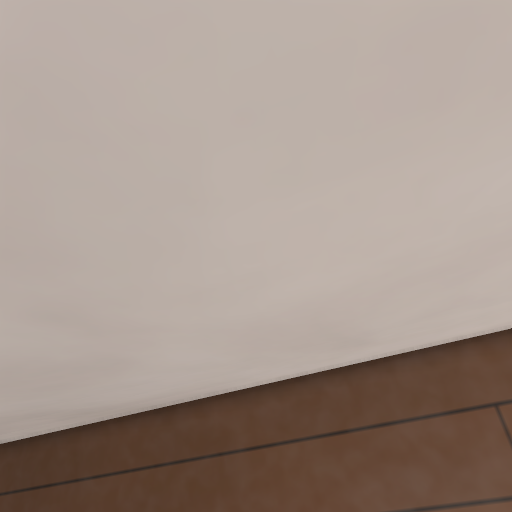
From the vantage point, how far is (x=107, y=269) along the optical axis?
0.220m

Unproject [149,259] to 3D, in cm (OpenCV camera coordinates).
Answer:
(-6.1, 0.2, 21.7)

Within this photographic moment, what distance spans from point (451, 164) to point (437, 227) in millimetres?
72

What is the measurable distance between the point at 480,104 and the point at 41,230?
19.5cm

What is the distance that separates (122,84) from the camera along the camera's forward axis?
0.114 meters

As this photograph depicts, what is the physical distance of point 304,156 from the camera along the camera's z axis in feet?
0.520

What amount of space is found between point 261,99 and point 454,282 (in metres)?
0.315

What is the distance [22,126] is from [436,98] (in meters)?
0.145

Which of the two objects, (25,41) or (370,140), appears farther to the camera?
(370,140)

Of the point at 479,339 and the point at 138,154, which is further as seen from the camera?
the point at 479,339

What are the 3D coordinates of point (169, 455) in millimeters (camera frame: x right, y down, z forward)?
(-194, 447, 845)

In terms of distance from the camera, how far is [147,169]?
5.88 inches

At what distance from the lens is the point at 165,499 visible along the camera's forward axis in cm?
81.4

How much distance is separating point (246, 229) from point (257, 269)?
57mm

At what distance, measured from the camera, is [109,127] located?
0.128 meters

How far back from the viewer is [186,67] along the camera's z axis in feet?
0.369

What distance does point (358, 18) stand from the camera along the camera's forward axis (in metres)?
0.108

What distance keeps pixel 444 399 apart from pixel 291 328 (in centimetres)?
45.9

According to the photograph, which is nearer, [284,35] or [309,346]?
[284,35]

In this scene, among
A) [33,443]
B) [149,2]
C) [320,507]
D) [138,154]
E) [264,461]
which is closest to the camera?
[149,2]

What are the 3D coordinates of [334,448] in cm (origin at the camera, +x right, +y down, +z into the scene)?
(15.3, 37.5, 73.6)

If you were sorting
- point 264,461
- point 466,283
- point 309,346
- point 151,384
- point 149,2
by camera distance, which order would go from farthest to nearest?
point 264,461 → point 151,384 → point 309,346 → point 466,283 → point 149,2

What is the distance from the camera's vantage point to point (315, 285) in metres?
0.306
